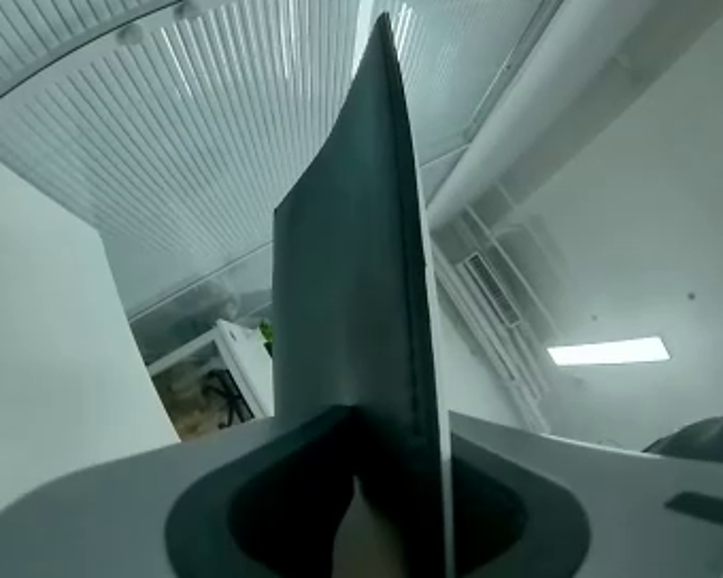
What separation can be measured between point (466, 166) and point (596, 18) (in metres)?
1.385

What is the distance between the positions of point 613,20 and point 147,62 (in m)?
2.281

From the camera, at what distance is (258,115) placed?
878 millimetres

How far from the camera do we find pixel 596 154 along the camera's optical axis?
2.261m

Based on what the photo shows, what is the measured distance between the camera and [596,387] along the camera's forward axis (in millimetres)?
3425

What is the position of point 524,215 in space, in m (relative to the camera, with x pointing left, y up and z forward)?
(-1.832, 0.803, 3.301)

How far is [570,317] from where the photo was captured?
11.239ft

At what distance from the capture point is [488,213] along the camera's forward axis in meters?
3.737

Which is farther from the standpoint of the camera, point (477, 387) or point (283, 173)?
point (477, 387)

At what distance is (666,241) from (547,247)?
1.276 m

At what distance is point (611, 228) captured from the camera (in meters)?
2.504

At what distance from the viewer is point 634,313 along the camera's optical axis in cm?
268.0

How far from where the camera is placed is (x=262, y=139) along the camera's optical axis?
99.2cm

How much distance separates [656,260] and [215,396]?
458.6 cm

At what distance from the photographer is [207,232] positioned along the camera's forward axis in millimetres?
1354

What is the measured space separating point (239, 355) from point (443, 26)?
6.111 feet

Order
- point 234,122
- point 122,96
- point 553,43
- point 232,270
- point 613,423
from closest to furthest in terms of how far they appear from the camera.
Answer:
point 122,96, point 234,122, point 553,43, point 232,270, point 613,423

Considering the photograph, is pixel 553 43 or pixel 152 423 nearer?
pixel 152 423

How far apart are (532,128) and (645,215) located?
1.258 metres

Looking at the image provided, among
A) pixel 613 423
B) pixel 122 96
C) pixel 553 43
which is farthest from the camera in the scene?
pixel 613 423

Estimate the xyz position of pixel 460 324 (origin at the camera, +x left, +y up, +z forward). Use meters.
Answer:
(-1.414, -0.518, 4.499)

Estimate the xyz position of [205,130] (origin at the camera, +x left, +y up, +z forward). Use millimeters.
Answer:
(460, 453, 814)

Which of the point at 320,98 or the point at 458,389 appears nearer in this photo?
the point at 320,98
